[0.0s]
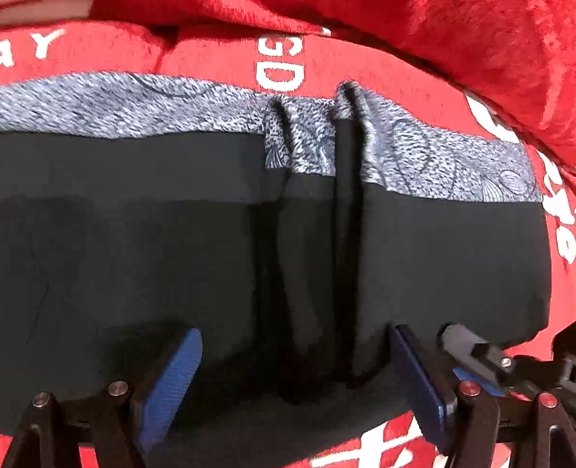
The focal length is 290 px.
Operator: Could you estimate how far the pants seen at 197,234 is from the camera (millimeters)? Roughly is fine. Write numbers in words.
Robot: One hundred thirty millimetres.
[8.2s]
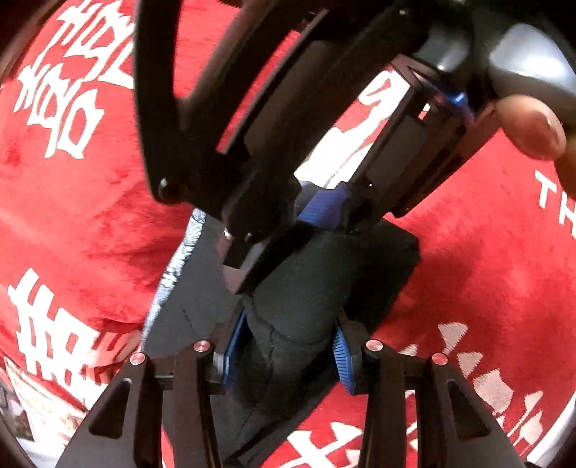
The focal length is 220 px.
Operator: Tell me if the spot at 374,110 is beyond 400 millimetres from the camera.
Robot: No.
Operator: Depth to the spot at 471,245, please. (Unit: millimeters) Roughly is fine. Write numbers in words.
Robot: One hundred thirty-one millimetres.
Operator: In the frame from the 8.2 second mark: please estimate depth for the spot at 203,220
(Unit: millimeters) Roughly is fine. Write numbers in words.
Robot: Two hundred two millimetres.
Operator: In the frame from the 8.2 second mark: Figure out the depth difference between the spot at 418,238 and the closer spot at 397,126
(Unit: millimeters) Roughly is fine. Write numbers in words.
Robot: Ninety millimetres.
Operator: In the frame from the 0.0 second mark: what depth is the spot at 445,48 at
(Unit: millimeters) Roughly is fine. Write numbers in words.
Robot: One hundred eighty-four millimetres.
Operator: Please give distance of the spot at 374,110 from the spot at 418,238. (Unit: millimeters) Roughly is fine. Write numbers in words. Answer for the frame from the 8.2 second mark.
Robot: One hundred ninety-three millimetres.
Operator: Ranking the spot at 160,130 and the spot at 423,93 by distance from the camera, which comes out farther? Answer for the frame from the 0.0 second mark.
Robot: The spot at 423,93.
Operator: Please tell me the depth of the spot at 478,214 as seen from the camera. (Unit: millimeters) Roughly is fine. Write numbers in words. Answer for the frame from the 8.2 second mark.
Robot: One hundred thirty-three millimetres.
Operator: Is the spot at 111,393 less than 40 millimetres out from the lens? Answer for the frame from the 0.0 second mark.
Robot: No.
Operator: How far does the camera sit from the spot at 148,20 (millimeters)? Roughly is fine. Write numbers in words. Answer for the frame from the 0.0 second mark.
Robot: One hundred fifty-four millimetres.
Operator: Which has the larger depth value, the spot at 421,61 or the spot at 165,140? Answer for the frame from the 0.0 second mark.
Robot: The spot at 421,61.
